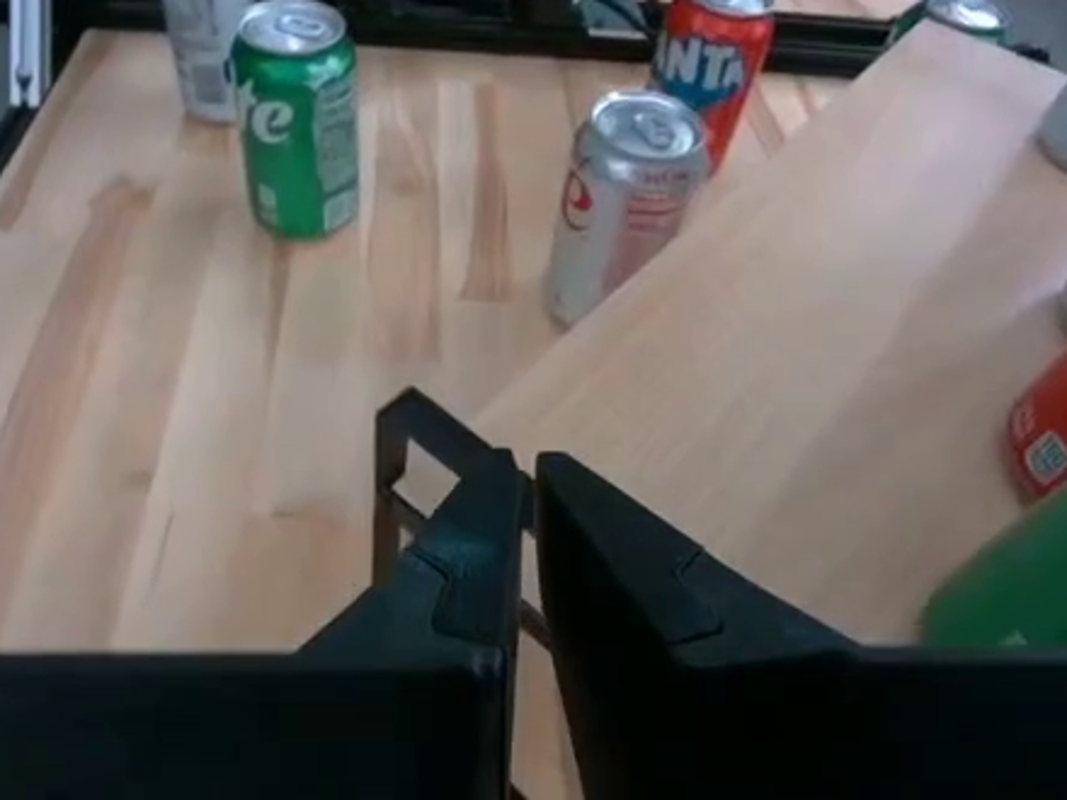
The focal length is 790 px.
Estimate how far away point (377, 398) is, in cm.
40.2
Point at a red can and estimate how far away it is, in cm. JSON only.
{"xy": [719, 27], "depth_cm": 45.8}
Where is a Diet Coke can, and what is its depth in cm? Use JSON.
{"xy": [643, 153], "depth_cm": 35.5}
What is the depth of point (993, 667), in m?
0.036
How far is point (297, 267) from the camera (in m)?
0.459
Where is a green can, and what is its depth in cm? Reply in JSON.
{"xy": [292, 56], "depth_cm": 38.4}
